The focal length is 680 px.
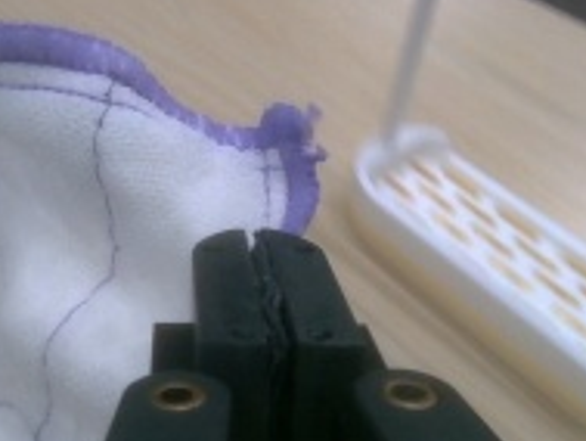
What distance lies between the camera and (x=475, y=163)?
361 millimetres

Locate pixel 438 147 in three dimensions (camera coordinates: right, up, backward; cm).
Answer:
(6.7, 3.4, -33.5)

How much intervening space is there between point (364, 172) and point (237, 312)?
22.8 cm

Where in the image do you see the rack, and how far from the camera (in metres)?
(537, 287), 0.291 metres

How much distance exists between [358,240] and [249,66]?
0.455ft

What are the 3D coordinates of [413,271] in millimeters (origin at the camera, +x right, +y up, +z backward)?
(50, -22, -295)

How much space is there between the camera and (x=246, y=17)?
0.43m

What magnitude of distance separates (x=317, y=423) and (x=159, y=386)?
0.063ft

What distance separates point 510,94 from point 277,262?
0.34 m

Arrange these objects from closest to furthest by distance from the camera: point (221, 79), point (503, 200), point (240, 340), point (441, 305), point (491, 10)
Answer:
1. point (240, 340)
2. point (441, 305)
3. point (503, 200)
4. point (221, 79)
5. point (491, 10)

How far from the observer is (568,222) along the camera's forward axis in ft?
1.11

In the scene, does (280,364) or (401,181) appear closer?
(280,364)

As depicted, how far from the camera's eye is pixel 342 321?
8.1cm

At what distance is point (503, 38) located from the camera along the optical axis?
45.0 centimetres

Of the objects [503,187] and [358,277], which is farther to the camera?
[503,187]

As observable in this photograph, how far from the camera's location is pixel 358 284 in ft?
0.96

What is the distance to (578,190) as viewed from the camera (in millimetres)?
356

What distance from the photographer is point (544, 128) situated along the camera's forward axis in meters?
0.39
